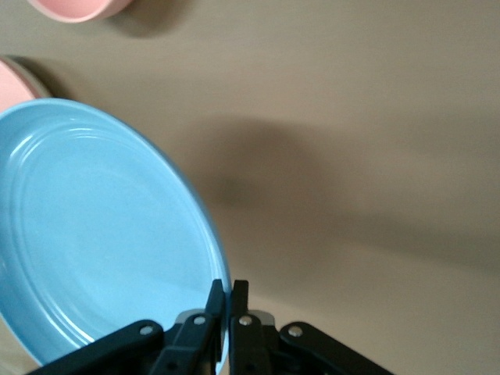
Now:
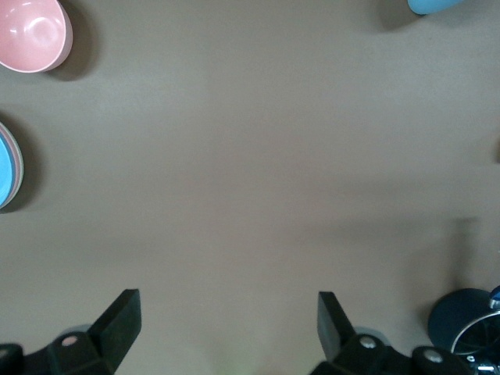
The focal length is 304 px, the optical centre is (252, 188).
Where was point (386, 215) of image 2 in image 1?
out of view
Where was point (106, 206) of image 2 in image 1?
hidden
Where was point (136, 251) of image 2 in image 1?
hidden
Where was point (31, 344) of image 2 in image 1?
hidden
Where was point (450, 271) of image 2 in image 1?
out of view
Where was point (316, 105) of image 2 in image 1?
out of view
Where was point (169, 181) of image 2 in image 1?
[272, 236]
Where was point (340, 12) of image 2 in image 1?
out of view
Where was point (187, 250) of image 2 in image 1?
hidden
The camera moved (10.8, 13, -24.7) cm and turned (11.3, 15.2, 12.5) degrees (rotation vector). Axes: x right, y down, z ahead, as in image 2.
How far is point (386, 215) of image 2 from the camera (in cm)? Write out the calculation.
In image 1: out of view, so can't triangulate
Depth ≈ 56.4 cm
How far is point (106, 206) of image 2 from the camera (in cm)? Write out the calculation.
In image 1: hidden, so can't triangulate
Depth ≈ 56.8 cm
